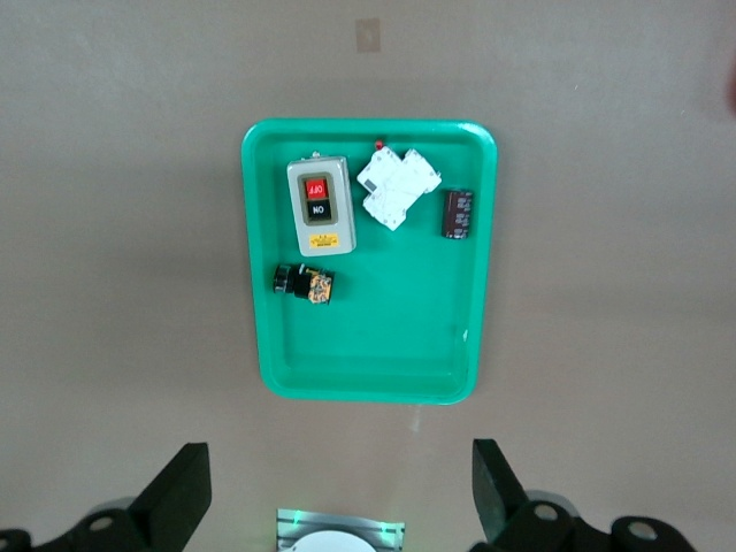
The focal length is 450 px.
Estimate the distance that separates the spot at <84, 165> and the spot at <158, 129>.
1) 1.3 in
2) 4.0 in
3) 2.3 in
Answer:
2) 4.0 in
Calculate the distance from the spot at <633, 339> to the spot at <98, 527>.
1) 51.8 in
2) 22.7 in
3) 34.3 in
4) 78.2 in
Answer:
2) 22.7 in
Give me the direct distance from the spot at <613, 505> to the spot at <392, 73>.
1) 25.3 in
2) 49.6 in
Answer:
1) 25.3 in
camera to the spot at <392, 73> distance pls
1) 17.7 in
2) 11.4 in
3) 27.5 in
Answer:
1) 17.7 in
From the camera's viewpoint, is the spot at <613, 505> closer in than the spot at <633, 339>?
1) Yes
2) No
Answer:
2) No
